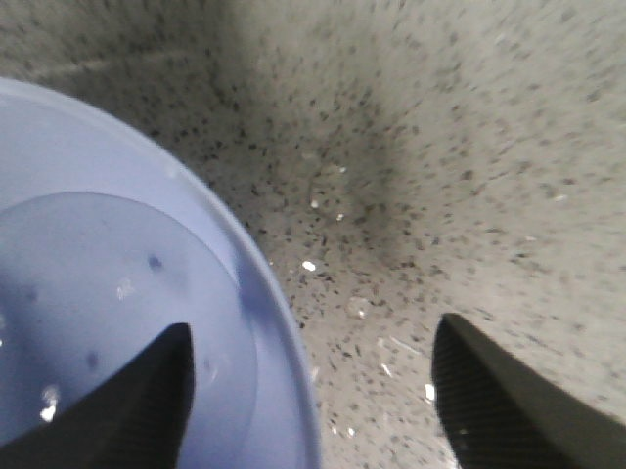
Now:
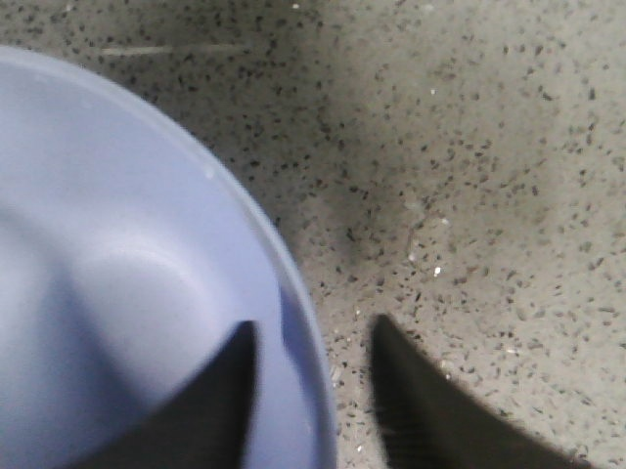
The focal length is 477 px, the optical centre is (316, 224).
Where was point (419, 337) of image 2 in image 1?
[330, 279]
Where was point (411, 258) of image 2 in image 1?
[313, 205]
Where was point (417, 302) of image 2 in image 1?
[324, 246]
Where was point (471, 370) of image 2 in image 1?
[381, 303]
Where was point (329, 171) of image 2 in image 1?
[227, 132]
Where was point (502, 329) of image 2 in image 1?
[403, 261]
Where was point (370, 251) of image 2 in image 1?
[275, 204]
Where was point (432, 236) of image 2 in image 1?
[330, 183]
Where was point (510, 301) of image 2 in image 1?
[407, 233]
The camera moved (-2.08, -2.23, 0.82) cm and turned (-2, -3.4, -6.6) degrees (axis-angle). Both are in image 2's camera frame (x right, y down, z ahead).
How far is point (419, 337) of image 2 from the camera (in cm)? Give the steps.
Same point in image 1: (330, 279)
Lens distortion: small
Corrected for the turn = (330, 279) rotated by (2, 3.4, 6.6) degrees = (353, 265)
Parallax in y = 265 − 337 = -72 px
Pixels from centre = 265 − 224 = 41 px
Depth = (focal length × move down − pixels from centre × move ahead) ÷ parallax = (477 × (-2.23) − 41 × 0.82) ÷ (-72) = (-1063.71 − 33.62) ÷ (-72) = -1097.33 ÷ (-72) = 15.2 cm
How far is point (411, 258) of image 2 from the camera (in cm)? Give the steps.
Same point in image 1: (313, 205)
Lens distortion: small
Corrected for the turn = (313, 205) rotated by (2, 3.4, 6.6) degrees = (344, 190)
Parallax in y = 190 − 258 = -68 px
Pixels from centre = 190 − 224 = -34 px
Depth = (focal length × move down − pixels from centre × move ahead) ÷ parallax = (477 × (-2.23) − (-34) × 0.82) ÷ (-68) = (-1063.71 − (-27.88)) ÷ (-68) = -1035.83 ÷ (-68) = 15.2 cm
